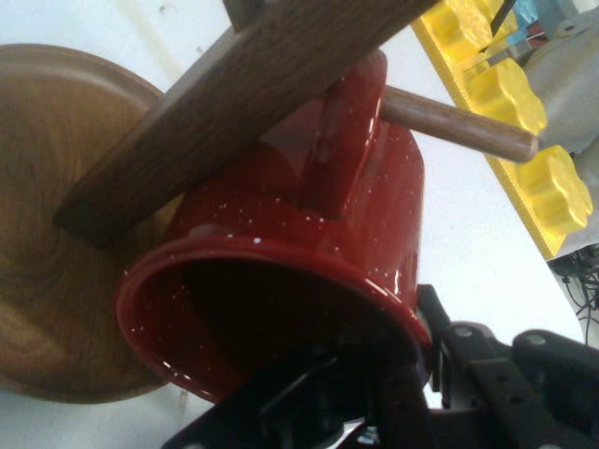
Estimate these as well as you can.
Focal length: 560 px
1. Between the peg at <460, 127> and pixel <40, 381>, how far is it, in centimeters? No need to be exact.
16
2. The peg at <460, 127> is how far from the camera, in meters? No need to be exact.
0.16
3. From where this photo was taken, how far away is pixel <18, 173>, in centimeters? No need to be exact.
22
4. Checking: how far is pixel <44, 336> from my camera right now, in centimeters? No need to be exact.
20
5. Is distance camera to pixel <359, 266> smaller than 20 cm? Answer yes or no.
yes
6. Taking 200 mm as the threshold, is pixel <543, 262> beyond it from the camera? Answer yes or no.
yes
